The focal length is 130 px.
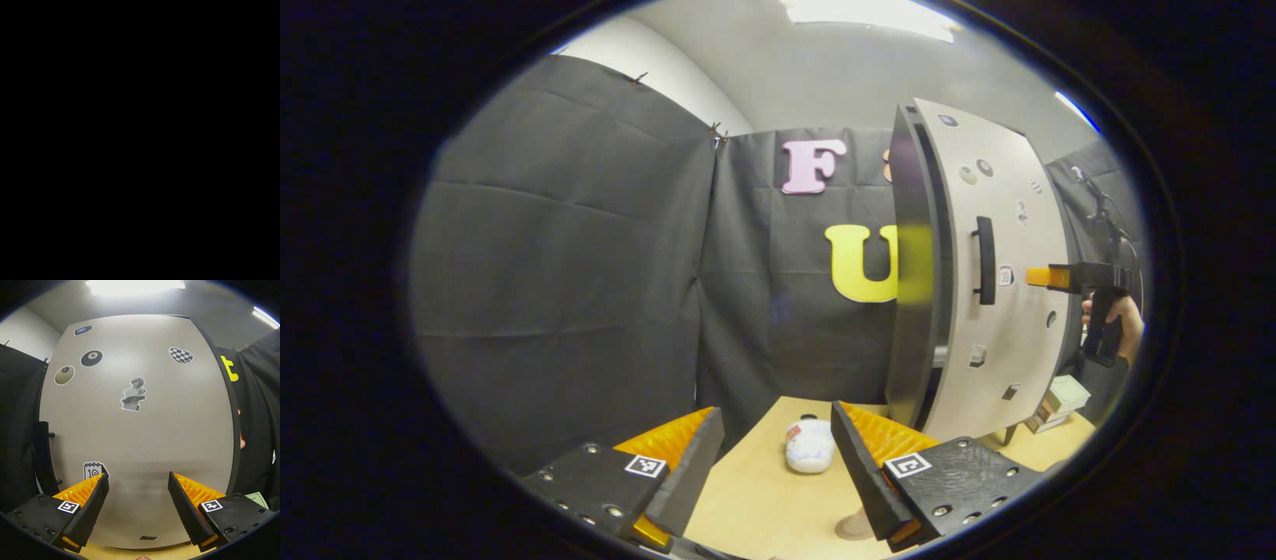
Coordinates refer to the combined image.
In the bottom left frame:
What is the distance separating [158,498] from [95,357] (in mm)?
325

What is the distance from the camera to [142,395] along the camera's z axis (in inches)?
7.73

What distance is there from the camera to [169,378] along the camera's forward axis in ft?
0.659

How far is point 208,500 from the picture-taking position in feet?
0.238

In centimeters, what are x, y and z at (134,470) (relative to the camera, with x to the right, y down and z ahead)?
(-0.9, 8.9, 17.6)

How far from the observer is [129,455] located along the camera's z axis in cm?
18.0

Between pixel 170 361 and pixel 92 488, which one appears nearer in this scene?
pixel 92 488

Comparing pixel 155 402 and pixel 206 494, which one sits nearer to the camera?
pixel 206 494

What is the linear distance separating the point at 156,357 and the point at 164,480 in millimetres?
247

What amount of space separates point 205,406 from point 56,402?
27.5 cm

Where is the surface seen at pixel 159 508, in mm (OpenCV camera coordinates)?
(35, 175, 161)

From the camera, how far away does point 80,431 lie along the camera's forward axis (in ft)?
0.621

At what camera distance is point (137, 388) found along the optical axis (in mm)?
199

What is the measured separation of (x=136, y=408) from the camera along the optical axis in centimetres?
19.3

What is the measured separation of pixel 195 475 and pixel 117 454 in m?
0.136

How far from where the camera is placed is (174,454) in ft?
0.587

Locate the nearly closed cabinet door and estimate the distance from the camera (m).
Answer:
(140, 435), 0.185 m
